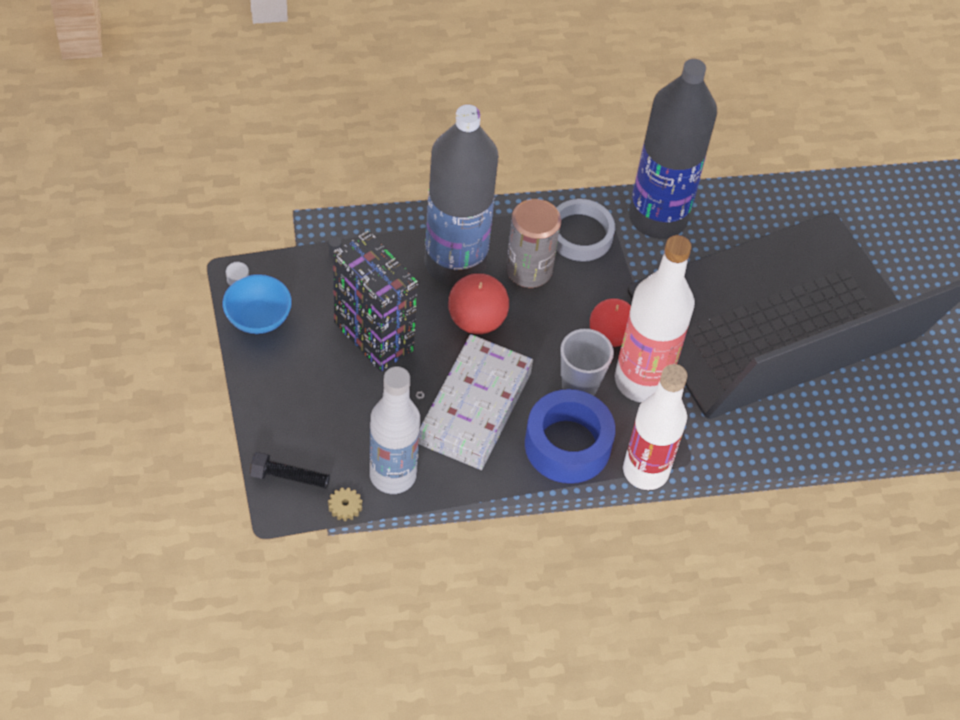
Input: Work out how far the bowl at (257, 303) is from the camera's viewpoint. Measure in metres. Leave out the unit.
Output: 2.32
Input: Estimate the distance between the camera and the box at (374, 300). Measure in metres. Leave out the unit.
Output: 2.16
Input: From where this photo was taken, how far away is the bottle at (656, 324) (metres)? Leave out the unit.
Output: 2.13
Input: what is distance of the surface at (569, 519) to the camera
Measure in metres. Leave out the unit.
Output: 2.98
